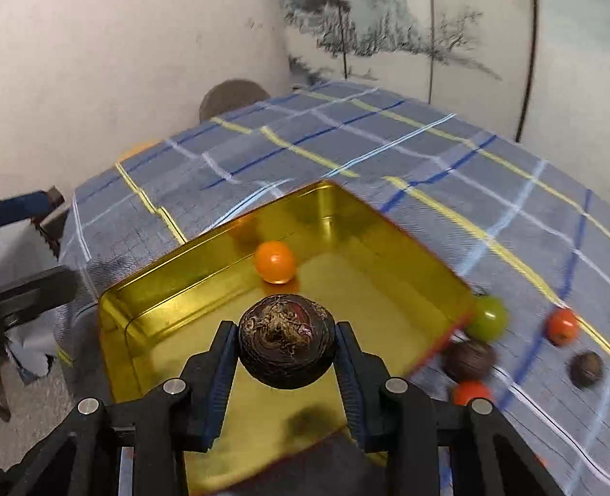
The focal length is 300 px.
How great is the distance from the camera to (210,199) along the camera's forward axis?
310 millimetres

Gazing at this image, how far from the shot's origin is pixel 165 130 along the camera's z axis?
1.493m

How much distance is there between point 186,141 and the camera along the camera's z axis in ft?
1.612

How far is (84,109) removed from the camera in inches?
43.88

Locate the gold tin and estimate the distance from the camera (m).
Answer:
(152,312), 0.238 m

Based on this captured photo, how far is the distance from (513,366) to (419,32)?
1201 millimetres

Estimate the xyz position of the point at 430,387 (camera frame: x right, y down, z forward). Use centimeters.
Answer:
(8.9, 9.6, 17.7)

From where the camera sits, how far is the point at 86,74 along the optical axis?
1.010 metres

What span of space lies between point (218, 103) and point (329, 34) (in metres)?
0.741

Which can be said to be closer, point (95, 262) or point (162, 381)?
point (162, 381)

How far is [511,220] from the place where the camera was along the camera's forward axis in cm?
28.7

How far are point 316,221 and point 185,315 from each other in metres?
0.153

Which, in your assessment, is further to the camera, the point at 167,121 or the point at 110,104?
the point at 167,121

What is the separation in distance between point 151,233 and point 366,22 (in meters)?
1.319

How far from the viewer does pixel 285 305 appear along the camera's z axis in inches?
4.47

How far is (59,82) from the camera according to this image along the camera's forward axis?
930 mm

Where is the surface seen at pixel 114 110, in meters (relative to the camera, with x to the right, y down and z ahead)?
(-1.015, -0.761, 1.235)

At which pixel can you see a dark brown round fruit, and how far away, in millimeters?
[285,345], 101 millimeters

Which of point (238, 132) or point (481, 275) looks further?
point (238, 132)
